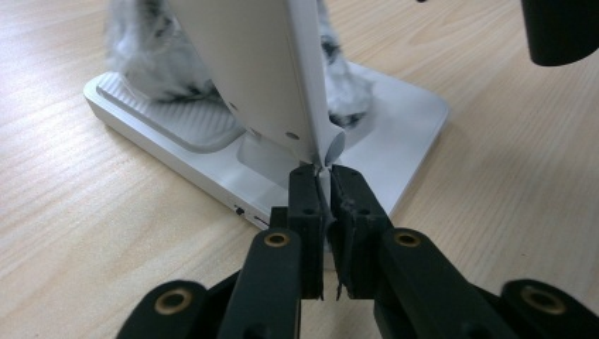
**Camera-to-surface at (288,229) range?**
I'd estimate 7.3 cm.

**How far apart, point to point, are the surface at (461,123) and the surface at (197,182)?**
~15.1 cm

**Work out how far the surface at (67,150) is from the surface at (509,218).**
Roughly 22.0 cm.

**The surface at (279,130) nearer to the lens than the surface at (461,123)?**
Yes

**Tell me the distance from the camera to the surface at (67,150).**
I'd say 15.9 cm.

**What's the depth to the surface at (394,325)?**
Roughly 6.6 cm.

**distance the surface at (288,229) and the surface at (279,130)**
Around 3.4 cm.

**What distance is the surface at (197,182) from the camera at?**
Around 14.2 cm.

